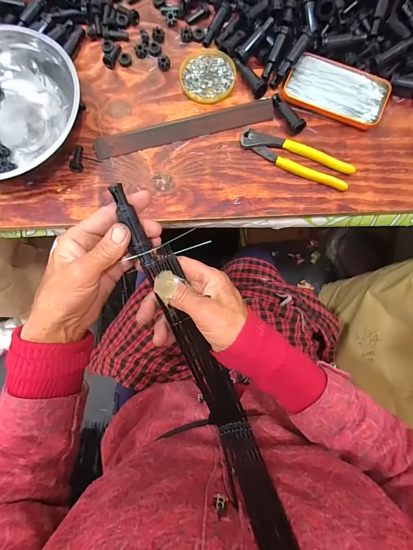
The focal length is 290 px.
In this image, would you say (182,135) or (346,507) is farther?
(182,135)

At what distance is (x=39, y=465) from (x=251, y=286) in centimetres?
43.3

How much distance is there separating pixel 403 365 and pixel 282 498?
0.657m

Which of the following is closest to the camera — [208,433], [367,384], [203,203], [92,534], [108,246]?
[92,534]

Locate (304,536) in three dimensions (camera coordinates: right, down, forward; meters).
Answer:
(0.063, 0.167, 0.185)

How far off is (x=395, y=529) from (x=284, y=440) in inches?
6.23

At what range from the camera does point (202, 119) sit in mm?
422

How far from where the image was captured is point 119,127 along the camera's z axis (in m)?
0.440

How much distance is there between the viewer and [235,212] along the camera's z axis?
0.418 meters

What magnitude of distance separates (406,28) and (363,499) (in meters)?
0.589

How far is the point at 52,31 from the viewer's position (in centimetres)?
45.4

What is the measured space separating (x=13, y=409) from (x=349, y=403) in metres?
0.320

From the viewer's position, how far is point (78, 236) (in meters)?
0.271

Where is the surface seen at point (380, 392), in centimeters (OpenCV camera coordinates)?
(47.8, 32.3, 79.4)

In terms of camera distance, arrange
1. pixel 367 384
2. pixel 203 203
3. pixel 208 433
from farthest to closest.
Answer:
pixel 367 384
pixel 203 203
pixel 208 433

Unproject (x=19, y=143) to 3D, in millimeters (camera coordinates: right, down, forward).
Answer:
(-283, -199, 436)

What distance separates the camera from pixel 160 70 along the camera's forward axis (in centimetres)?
45.4

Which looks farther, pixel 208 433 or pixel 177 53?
pixel 177 53

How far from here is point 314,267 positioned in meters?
1.167

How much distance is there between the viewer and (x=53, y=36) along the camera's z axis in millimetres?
455

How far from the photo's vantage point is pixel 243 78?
446 mm

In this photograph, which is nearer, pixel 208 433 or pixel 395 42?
pixel 208 433

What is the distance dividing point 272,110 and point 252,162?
83mm
